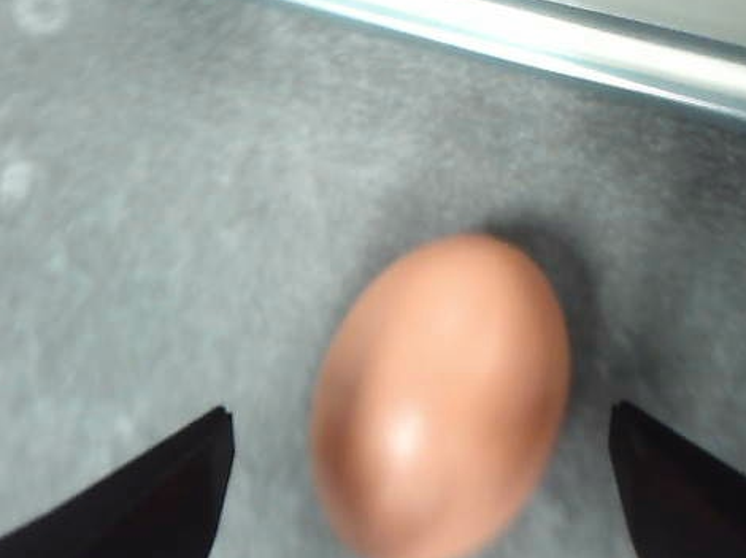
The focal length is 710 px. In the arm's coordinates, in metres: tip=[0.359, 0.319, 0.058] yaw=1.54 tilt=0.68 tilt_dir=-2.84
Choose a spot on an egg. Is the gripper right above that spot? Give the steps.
Egg: at (443, 401)
Going straight down, the gripper lands at: (424, 427)
Gap right in the image ≈ 0.004 m
Gap up in the image ≈ 0.004 m
Image right, in the arm's axes = (cos(yaw), sin(yaw)) = (cos(1.54), sin(1.54)) = (0.031, 1.000)
Image up, in the arm's axes = (-sin(yaw), cos(yaw)) = (-1.000, 0.031)
Move = gap right × image right + gap up × image up = 0.004 × (0.031, 1.000) + 0.004 × (-1.000, 0.031) = (-0.004, 0.004) m
Target = tip + move = (0.359, 0.319) + (-0.004, 0.004) = (0.355, 0.323) m
Length of the move = √((-0.004)² + 0.004²) = 0.006 m
Lined up (within 0.02 m)? 0.006 < 0.02, so yes
